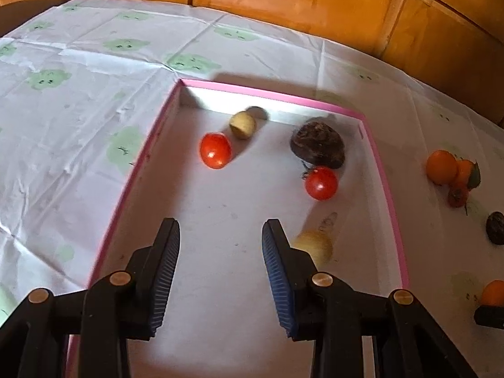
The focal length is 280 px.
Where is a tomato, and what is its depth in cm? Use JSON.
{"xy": [215, 148], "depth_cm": 20.6}
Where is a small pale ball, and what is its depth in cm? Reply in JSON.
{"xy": [242, 124], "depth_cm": 23.3}
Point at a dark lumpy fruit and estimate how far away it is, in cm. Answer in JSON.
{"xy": [315, 142], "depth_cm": 21.8}
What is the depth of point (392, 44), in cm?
42.0
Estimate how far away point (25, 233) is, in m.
0.161
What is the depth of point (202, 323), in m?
0.140
